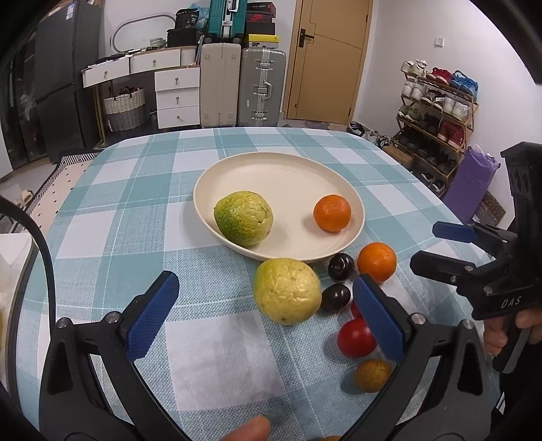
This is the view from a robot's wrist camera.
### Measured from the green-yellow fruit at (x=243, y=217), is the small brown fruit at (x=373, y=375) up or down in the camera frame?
down

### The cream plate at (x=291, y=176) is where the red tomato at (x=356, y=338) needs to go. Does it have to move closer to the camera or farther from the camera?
farther

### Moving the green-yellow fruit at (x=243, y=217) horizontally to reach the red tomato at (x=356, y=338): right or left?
right

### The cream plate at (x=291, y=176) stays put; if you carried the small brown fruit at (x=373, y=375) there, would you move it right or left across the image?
left

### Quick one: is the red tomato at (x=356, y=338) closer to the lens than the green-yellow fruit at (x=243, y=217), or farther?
closer

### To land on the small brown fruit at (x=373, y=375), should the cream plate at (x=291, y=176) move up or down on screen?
down

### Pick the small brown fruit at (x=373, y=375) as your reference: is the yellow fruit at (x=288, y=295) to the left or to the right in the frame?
left

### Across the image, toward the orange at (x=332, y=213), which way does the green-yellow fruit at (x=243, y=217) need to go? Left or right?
right

